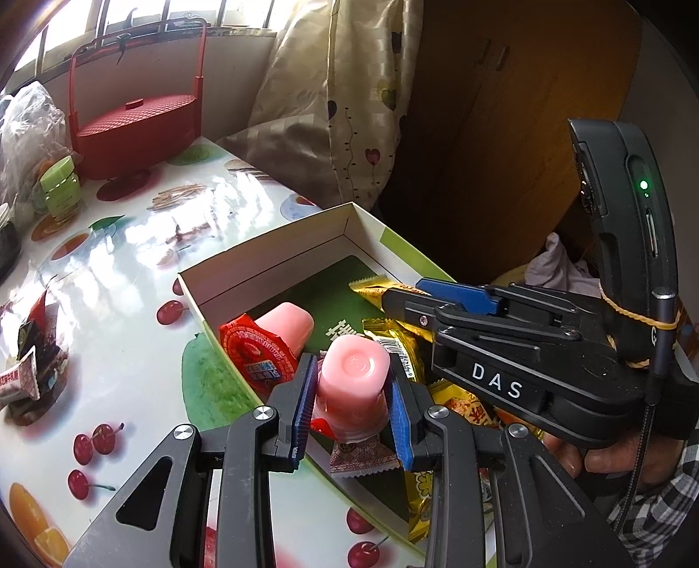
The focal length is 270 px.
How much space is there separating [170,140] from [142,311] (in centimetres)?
28.2

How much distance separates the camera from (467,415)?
132 millimetres

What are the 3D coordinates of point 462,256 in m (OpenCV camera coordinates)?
(0.404, -0.129, 0.875)

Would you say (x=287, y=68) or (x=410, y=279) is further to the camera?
(x=287, y=68)

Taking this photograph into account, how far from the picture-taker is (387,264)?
0.216 m

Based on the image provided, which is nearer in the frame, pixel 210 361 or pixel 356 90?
pixel 210 361

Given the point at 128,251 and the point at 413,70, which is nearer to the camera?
the point at 128,251

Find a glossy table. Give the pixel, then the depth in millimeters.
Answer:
(130, 244), 177 millimeters

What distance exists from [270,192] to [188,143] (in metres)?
0.215

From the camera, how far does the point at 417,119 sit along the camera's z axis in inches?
27.01

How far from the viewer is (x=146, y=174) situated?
249 millimetres

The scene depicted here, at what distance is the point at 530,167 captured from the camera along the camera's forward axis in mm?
579

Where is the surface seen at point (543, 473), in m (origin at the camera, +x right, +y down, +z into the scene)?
(0.053, 0.048, 0.045)

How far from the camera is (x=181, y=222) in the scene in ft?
0.676

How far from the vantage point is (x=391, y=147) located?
0.557 m

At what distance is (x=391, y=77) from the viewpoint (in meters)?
0.435

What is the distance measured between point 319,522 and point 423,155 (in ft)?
2.931

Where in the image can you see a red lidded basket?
(135,127)

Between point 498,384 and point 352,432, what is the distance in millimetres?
67

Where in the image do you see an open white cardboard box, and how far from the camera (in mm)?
[270,251], 179 mm

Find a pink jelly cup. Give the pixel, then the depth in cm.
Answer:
(353,384), 9.3 cm
